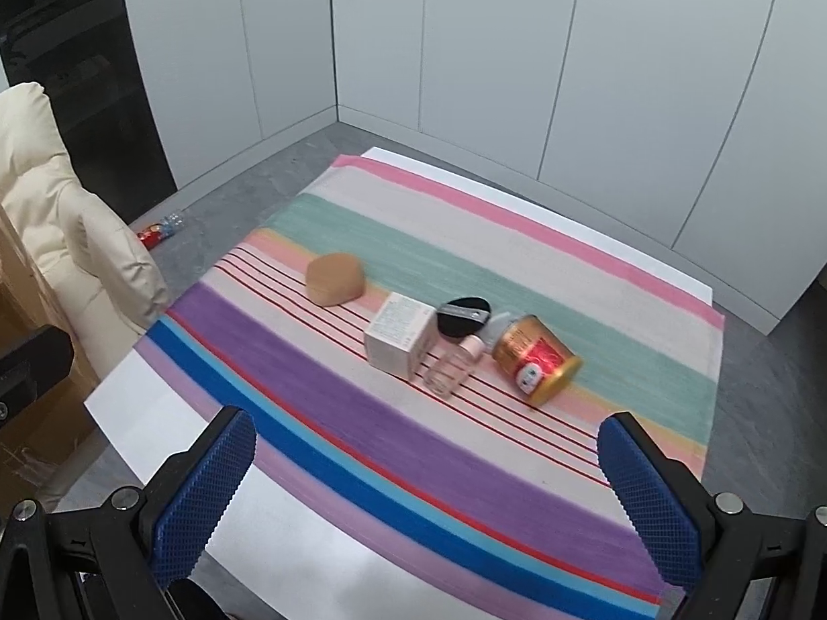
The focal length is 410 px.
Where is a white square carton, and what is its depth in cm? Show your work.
Location: (400, 334)
Edges: (379, 369), (421, 302)
Apparent size = sqrt((421 - 379)^2 + (369 - 302)^2) = 79 px
True size ≈ 7.0 cm
Distance from the camera = focal length * true size / apparent size = 410 * 7.0 / 79 = 36.3 cm
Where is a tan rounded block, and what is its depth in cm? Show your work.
Location: (335, 278)
Edges: (305, 284), (365, 273)
Apparent size = sqrt((365 - 305)^2 + (284 - 273)^2) = 61 px
True size ≈ 6.4 cm
Distance from the camera = focal length * true size / apparent size = 410 * 6.4 / 61 = 43.0 cm
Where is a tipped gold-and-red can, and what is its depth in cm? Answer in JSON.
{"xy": [534, 359], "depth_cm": 32.7}
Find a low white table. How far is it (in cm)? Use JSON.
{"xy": [315, 542], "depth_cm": 26.8}
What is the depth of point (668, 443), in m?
0.323
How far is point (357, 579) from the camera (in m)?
0.251
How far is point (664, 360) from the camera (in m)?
0.383
